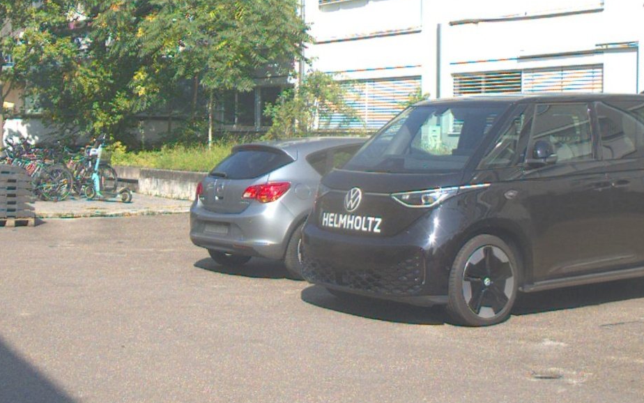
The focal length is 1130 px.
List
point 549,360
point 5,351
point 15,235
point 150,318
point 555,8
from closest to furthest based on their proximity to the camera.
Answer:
point 5,351, point 549,360, point 150,318, point 15,235, point 555,8

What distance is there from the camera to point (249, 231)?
11923mm

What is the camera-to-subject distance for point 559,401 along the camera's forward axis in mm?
6978

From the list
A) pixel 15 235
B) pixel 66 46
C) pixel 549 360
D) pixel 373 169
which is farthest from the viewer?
pixel 66 46

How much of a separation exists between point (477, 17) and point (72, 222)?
390 inches

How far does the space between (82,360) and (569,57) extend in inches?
635

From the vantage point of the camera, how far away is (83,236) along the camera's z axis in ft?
56.3

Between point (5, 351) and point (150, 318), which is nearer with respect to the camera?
point (5, 351)

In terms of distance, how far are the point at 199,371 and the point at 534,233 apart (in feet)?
11.6

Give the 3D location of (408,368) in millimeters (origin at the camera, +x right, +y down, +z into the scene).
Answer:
(580, 1077, 7781)

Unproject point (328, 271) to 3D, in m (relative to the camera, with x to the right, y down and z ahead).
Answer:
(0.05, 0.59, 10.05)

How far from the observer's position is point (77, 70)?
2763 centimetres

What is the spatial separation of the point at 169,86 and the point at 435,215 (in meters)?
18.8

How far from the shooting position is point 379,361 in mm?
7964

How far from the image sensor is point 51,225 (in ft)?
61.3

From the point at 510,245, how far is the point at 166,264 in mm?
5105

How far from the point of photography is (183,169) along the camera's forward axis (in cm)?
2411

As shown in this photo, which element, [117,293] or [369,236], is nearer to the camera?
[369,236]

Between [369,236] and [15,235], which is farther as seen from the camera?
[15,235]

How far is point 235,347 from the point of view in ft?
27.0

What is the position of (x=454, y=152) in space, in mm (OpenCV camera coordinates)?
(1129, -404, 9796)

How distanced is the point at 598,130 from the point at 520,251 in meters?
1.54

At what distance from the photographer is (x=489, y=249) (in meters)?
9.41
